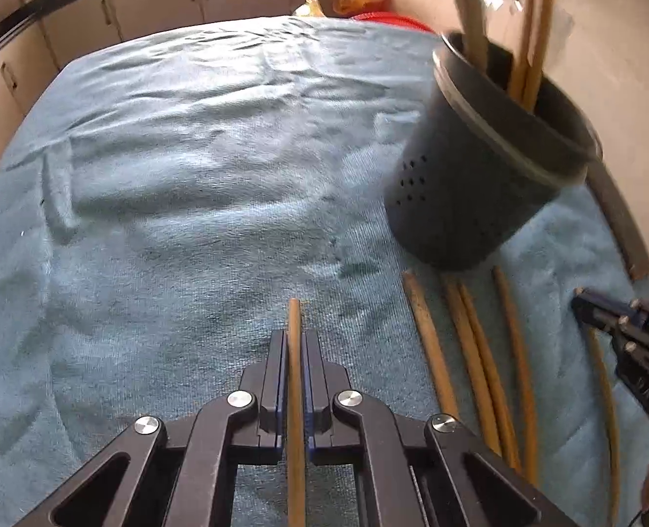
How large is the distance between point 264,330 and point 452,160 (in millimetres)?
108

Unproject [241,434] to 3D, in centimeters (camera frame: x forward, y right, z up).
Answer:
(6.9, -2.1, -4.6)

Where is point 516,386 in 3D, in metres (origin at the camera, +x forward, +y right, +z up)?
(0.135, 0.110, -0.068)

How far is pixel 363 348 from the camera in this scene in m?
0.136

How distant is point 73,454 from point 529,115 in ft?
0.764

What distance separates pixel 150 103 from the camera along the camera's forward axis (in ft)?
0.644

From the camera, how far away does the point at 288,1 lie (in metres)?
0.893

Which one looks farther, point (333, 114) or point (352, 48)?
point (352, 48)

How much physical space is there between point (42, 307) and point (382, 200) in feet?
0.697

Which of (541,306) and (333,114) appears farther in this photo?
(333,114)

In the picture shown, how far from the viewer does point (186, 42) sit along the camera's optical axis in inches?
10.05

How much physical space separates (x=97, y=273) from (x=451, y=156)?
0.180 metres

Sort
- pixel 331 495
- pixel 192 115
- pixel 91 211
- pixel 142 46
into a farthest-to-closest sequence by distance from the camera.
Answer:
pixel 142 46 > pixel 192 115 > pixel 91 211 > pixel 331 495

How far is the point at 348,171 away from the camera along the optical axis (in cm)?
18.1

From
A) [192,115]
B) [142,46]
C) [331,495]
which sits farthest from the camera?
[142,46]

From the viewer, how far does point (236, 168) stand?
172mm

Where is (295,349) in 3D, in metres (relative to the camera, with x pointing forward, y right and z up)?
(0.121, -0.012, -0.035)

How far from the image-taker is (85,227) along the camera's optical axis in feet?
0.460

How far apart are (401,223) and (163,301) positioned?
0.127 meters

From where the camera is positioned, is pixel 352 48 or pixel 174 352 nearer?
pixel 174 352

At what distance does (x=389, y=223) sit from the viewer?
16.6 centimetres

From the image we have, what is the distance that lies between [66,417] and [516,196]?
0.226 metres

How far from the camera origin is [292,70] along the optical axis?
232 millimetres
